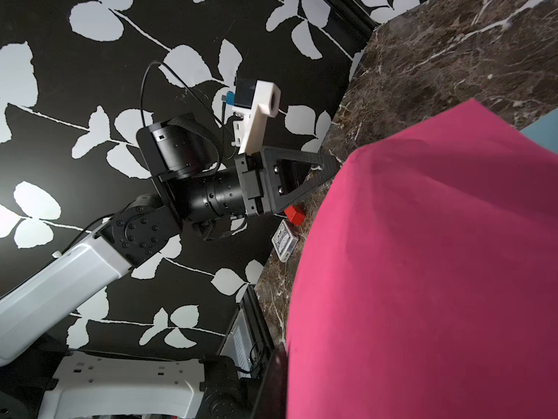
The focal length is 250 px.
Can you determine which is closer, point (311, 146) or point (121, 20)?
point (121, 20)

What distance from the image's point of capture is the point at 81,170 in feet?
1.781

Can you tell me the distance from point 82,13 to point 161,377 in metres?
0.614

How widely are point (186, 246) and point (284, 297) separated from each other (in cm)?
29.3

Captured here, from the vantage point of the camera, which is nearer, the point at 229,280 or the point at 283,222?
the point at 283,222

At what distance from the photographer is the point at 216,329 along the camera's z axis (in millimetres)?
751

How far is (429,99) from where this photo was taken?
383 millimetres

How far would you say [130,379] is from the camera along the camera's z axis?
34.0 centimetres

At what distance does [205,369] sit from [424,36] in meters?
0.652

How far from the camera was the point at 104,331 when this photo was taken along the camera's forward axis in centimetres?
65.0

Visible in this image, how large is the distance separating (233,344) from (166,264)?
0.275 metres

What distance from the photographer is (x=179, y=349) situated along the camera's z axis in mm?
731

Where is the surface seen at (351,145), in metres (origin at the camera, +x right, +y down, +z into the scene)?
(0.153, -0.124, 0.521)

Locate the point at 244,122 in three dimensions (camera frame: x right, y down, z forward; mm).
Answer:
(-37, -89, 276)

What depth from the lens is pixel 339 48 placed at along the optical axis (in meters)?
0.638

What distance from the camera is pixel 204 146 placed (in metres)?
0.288

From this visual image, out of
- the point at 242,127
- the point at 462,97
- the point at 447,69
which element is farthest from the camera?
the point at 447,69
